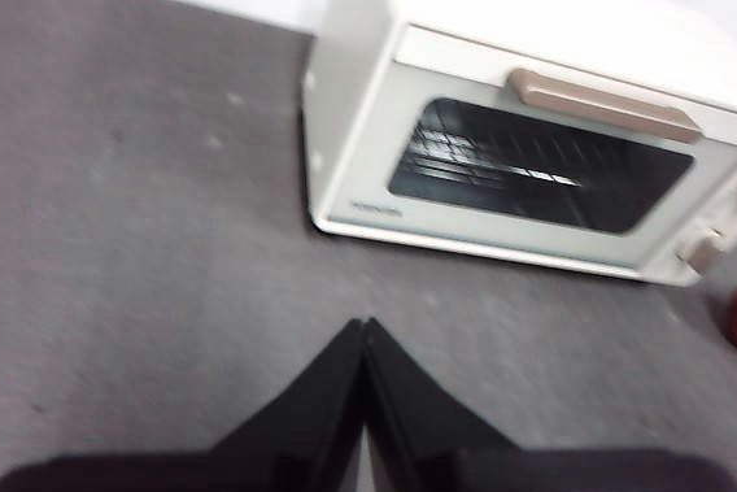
In the photo, the handle at (x=539, y=91) is found to the right of the gripper.
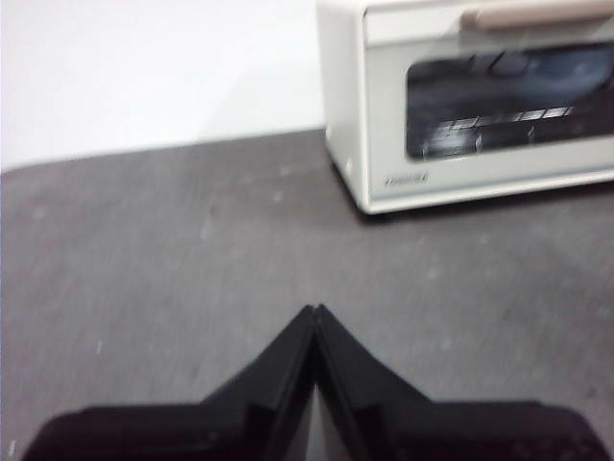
In the photo, the handle at (x=497, y=19) is found to the right of the gripper.
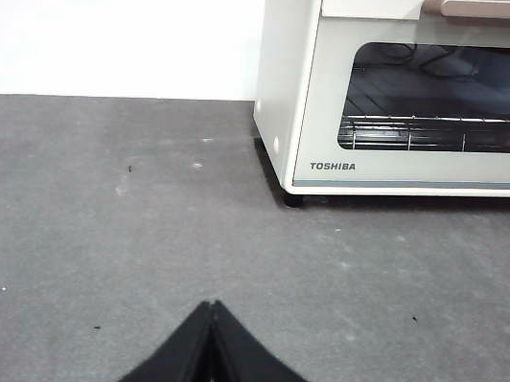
In the photo, the oven at (x=351, y=71) is found to the right of the gripper.
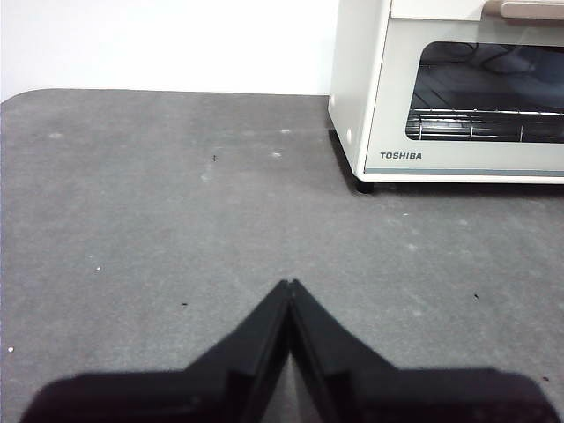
In the photo, the oven at (x=411, y=85) is found to the right of the gripper.
